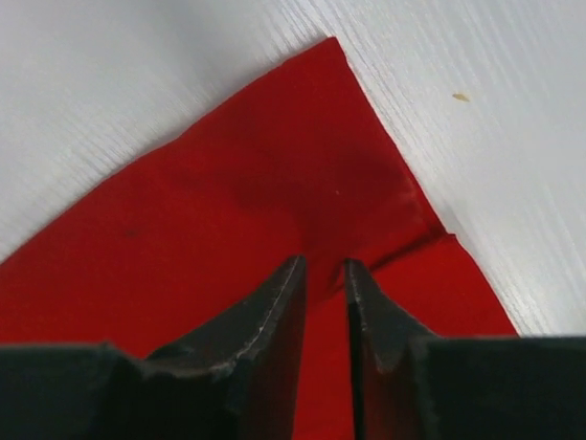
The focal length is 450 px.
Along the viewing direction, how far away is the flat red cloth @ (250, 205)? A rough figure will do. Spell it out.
One hundred ninety-seven millimetres
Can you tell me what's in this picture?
A red cloth with a crease in it lies on a pale surface, with the dark fingers of a gripper reaching in from the bottom of the view.
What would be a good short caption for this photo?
A dark gripper poised over a red cloth on a pale surface.
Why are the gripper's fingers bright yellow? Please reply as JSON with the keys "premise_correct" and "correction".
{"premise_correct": false, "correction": "The gripper's fingers are dark, close to black, not bright yellow."}
